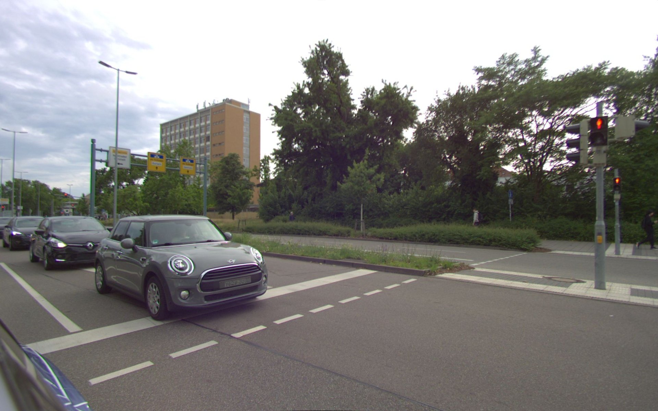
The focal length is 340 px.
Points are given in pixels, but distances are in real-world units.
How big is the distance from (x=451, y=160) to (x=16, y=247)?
26553 mm

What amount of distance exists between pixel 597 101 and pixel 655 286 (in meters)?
3.63

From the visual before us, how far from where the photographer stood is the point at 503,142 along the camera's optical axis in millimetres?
23670

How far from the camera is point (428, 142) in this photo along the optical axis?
1057 inches

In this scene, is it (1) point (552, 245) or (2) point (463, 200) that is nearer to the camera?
(1) point (552, 245)

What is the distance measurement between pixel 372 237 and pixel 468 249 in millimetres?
7016

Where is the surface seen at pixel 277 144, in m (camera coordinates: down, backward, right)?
(-6.24, -36.58, -4.96)

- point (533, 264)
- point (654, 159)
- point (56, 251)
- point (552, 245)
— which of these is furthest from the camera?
point (654, 159)

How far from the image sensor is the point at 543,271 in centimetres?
841

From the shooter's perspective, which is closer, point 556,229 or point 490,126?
point 556,229

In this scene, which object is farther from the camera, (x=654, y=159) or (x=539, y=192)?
(x=539, y=192)

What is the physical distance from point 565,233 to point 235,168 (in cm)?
4484

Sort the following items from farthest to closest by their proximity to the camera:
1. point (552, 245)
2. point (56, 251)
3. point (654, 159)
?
point (654, 159) → point (552, 245) → point (56, 251)

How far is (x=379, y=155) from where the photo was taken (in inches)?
1464

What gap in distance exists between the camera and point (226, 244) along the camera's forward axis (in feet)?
17.9

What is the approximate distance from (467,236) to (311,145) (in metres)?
19.7

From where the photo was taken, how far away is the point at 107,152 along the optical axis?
98.4ft

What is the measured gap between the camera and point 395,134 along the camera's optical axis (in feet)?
100

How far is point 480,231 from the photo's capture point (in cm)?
1722

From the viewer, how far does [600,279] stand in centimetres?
714

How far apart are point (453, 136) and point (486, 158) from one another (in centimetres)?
383

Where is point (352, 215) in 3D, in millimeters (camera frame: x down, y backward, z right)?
(965, -31285, 2629)

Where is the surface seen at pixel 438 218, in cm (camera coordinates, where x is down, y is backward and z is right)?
(106, -2674, 892)
